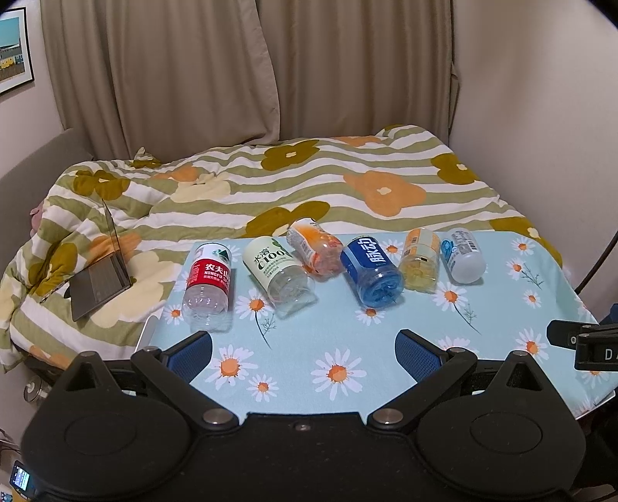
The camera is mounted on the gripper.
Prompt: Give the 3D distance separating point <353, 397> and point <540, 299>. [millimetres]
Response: around 355 mm

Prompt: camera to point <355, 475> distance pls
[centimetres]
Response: around 4.3 cm

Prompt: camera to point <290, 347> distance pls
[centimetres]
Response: around 34.9 cm

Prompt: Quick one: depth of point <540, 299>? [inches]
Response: around 13.9 in

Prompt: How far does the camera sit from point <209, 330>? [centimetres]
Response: around 37.3 cm

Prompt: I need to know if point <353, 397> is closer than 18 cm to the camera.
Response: nope

